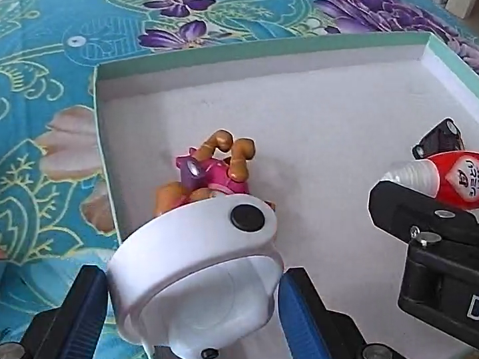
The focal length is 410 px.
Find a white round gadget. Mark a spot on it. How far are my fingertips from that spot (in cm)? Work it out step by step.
Where the fingertips would meet: pixel (188, 274), depth ≈ 13.1 cm
White round gadget: pixel (205, 255), depth ≈ 10.0 cm
Forward = object depth - fingertip depth = 10.0 - 13.1 = -3.1 cm
Right of the fingertips ≈ 0.4 cm
Down from the fingertips ≈ -1.3 cm
Distance = √(forward² + right² + down²) = √((-3.1)² + 0.4² + (-1.3)²) = 3.4 cm
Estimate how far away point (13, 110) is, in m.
0.263
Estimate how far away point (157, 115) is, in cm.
26.1
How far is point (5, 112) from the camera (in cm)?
26.1
